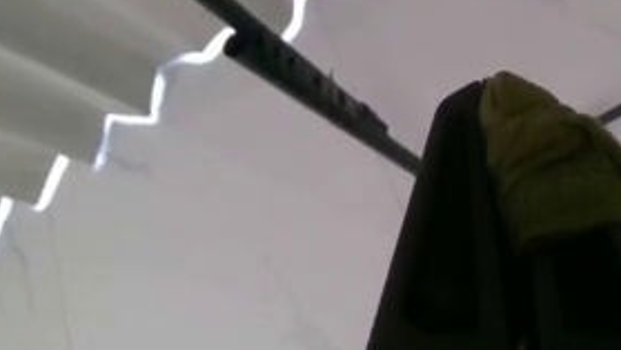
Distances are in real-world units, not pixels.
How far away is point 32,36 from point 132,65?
218mm

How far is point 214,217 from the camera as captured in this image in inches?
61.20

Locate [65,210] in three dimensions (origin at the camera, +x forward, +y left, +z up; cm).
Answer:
(178.3, 55.2, -7.8)

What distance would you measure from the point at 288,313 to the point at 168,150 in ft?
1.631

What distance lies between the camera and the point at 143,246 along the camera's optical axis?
5.358ft

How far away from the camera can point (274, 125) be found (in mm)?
1538

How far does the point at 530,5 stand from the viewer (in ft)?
4.262

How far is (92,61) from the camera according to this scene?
1.538 metres

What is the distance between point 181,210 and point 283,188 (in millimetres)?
256

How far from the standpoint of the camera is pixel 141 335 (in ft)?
5.150

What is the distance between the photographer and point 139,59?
1585 millimetres

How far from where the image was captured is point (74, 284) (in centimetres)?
170.5

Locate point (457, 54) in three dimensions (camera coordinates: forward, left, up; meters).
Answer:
(1.355, -0.291, 0.235)

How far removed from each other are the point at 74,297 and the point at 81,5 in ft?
2.163

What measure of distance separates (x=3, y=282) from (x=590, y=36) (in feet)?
4.724

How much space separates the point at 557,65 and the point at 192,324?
88.0cm

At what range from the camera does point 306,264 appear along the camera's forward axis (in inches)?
55.53

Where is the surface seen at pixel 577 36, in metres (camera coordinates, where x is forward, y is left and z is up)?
(1.235, -0.491, 0.252)
